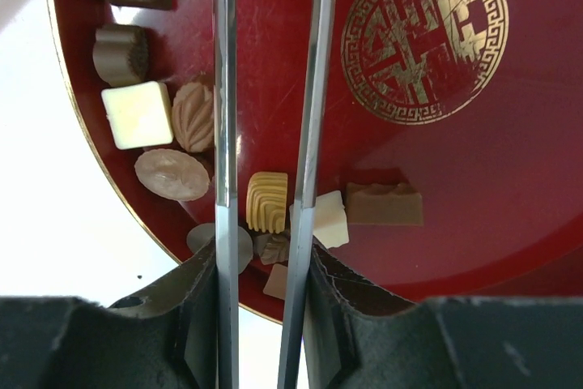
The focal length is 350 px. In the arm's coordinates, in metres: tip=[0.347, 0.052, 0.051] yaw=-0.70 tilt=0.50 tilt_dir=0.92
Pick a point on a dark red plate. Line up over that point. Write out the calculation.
Dark red plate: pixel (470, 96)
Going straight down, the gripper lands at: (264, 220)
Offset right in the image: about 0.093 m
Offset up in the image: about 0.054 m
Image right, in the arm's axes = (cos(yaw), sin(yaw)) = (cos(-0.70), sin(-0.70)) = (0.765, -0.644)
Image up, in the arm's axes = (-sin(yaw), cos(yaw)) = (0.644, 0.765)
Move = offset right * image right + offset up * image up = 0.093 * (0.765, -0.644) + 0.054 * (0.644, 0.765) = (0.106, -0.019) m
Target = tip + move = (0.347, 0.052) + (0.106, -0.019) = (0.453, 0.033) m
Distance to move = sqrt(0.106^2 + (-0.019)^2) = 0.108 m
Lined up before the move (within 0.02 m)? 0.108 >= 0.02, so no
